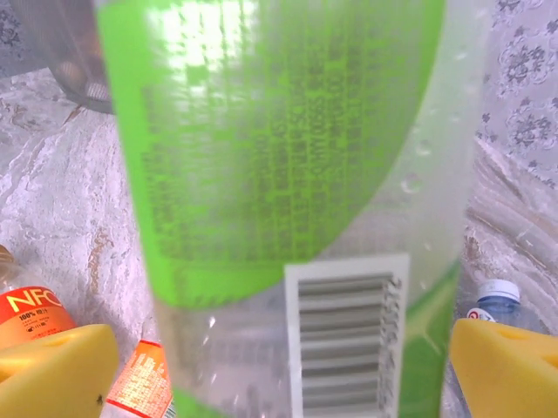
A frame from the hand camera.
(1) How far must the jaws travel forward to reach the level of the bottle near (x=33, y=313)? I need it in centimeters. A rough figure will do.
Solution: 11
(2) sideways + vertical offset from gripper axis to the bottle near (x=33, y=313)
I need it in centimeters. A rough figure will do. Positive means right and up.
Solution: (-17, -10)
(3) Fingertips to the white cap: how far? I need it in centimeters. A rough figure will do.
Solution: 28
